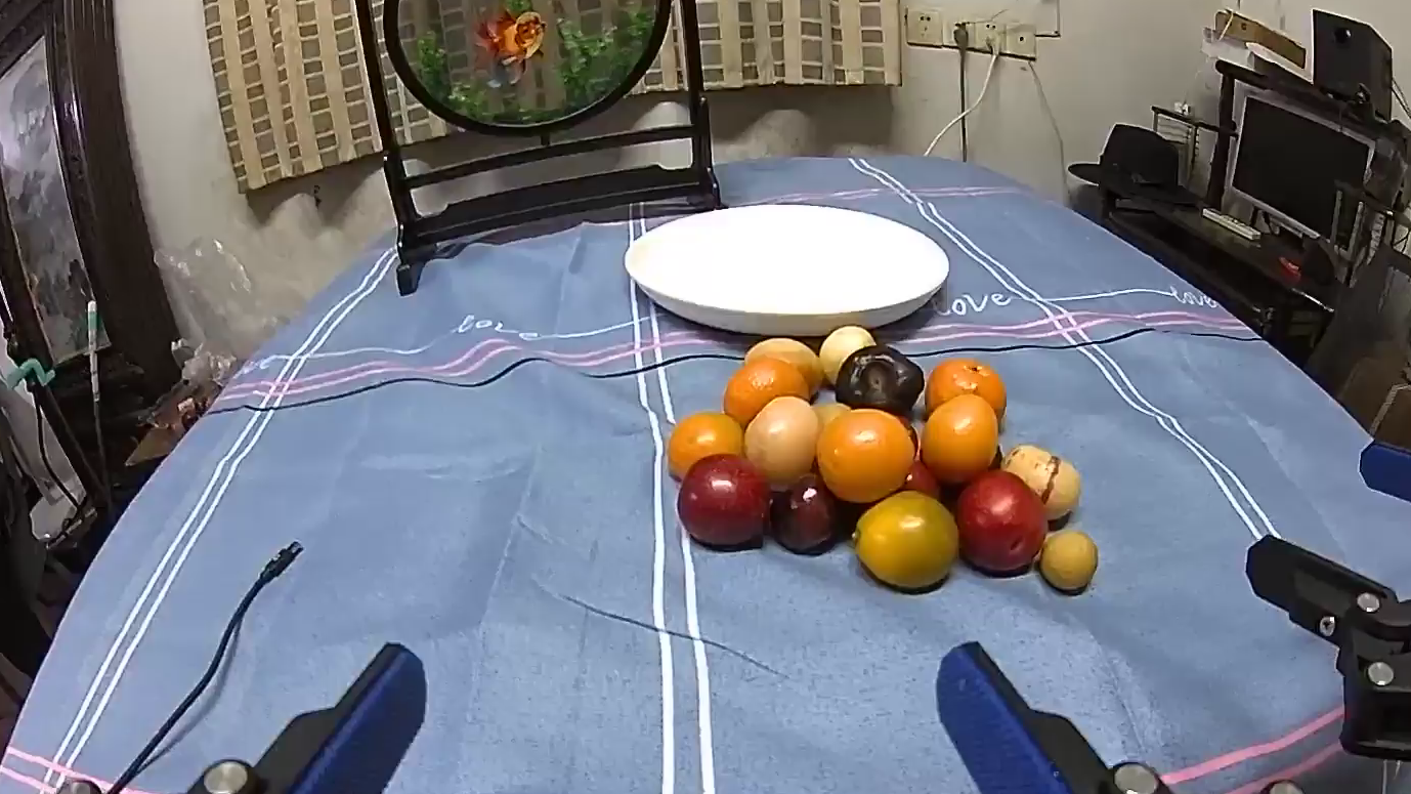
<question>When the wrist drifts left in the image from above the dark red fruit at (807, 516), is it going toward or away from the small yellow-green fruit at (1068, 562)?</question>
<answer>away from</answer>
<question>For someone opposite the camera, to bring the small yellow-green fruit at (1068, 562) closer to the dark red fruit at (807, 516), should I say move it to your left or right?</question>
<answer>right</answer>
